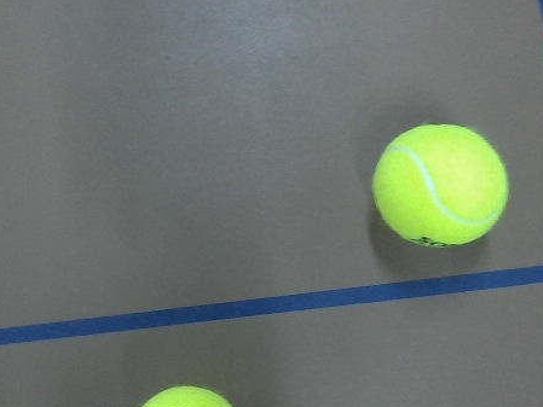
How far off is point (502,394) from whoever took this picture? 338 mm
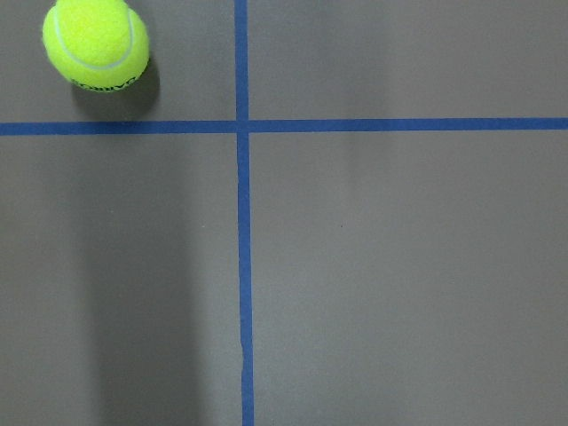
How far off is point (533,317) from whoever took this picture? 359 mm
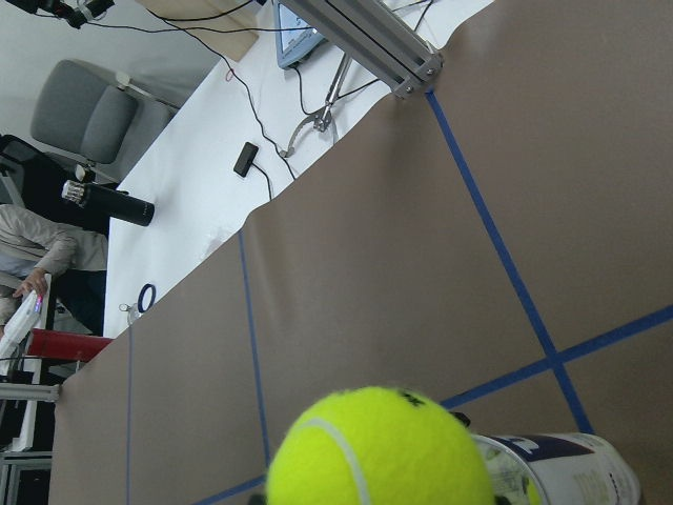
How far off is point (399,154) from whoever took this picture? 616 mm
